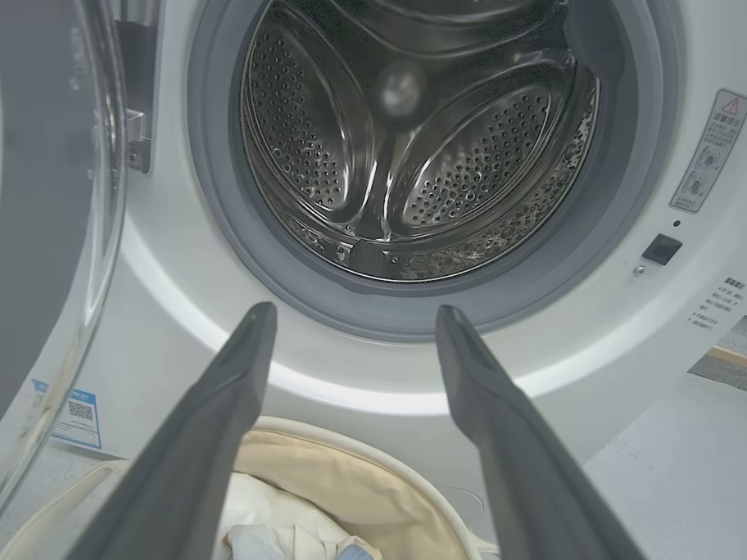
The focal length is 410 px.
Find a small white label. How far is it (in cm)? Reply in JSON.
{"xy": [731, 107], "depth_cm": 24.7}
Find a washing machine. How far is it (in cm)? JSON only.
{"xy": [636, 181], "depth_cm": 27.4}
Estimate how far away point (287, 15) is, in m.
0.475
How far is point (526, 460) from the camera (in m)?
0.068
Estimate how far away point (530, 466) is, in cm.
6.6
